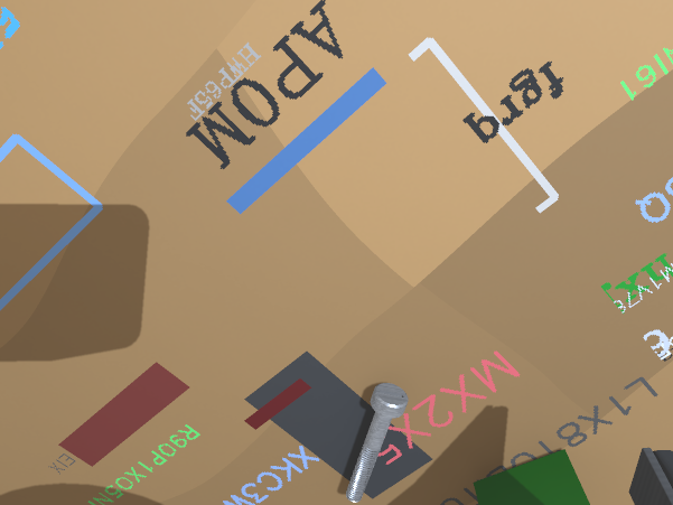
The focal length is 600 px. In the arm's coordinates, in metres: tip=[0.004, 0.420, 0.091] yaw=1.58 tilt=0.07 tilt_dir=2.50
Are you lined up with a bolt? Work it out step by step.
Bolt: pixel (386, 409)
Going straight down, the gripper lands at: (312, 349)
Offset right in the picture ≈ 0.015 m
Offset up in the picture ≈ -0.010 m
Picture right, in the arm's axes = (cos(yaw), sin(yaw)) = (cos(1.58), sin(1.58)) = (-0.009, 1.000)
Picture up, in the arm's axes = (-sin(yaw), cos(yaw)) = (-1.000, -0.009)
Move = offset right × picture right + offset up × picture up = 0.015 × (-0.009, 1.000) + (-0.010) × (-1.000, -0.009) = (0.010, 0.015) m
Target = tip + move = (0.004, 0.420) + (0.010, 0.015) = (0.014, 0.435) m
Length of the move = √(0.010² + 0.015²) = 0.018 m
Lined up (within 0.02 m)? 0.018 < 0.02, so yes
